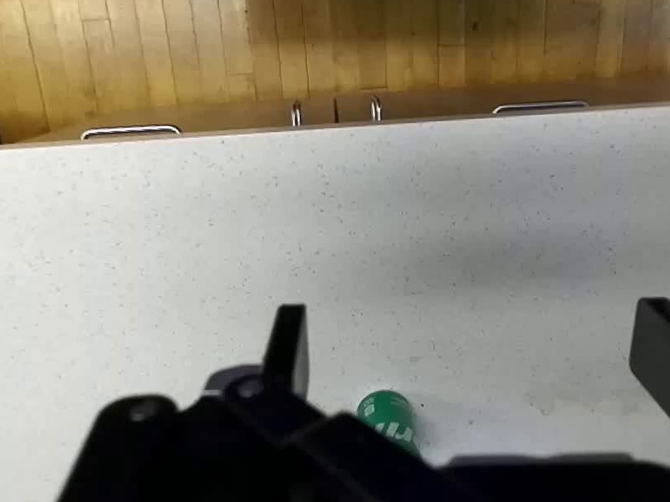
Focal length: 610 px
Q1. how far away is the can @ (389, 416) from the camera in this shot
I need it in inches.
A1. ~22.8in

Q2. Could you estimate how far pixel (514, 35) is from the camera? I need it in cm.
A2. ~131.0cm

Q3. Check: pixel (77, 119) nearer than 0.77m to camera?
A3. No

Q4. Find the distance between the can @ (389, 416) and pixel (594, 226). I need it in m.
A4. ~0.259m

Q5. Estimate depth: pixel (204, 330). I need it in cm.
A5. ~57.4cm

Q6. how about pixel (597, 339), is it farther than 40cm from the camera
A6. Yes

